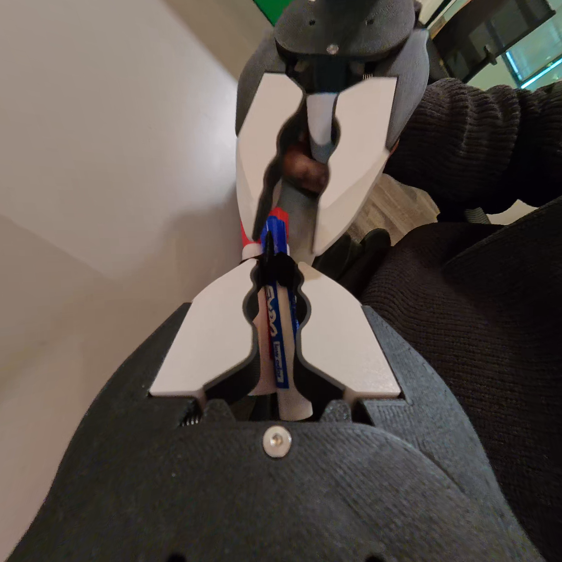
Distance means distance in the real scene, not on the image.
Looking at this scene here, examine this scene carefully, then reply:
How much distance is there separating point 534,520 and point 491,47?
2.736 m

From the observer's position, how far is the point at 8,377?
9.5cm

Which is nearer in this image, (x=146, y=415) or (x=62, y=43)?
(x=146, y=415)

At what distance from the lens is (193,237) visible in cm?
15.5

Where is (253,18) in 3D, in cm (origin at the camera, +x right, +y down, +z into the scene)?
(-3.1, -30.0, 27.0)

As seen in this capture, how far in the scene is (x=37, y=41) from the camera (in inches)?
5.38

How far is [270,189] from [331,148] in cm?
7.1

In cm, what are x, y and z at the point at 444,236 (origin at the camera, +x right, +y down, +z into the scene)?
(18.8, -5.1, 27.1)

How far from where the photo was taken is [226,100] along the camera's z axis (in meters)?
0.209

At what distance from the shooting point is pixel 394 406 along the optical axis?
6.1 centimetres

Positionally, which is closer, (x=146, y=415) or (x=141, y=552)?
(x=141, y=552)

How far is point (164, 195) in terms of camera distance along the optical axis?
0.501 feet

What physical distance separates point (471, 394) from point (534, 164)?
0.802ft

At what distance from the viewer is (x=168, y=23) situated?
0.196 metres

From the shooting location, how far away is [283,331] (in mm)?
131

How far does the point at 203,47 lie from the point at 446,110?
24.2 centimetres

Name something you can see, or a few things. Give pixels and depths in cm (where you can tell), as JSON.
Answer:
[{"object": "red cap", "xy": [280, 214], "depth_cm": 16.0}, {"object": "black band", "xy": [281, 266]}, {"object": "blue cap", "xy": [279, 236], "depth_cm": 15.0}]
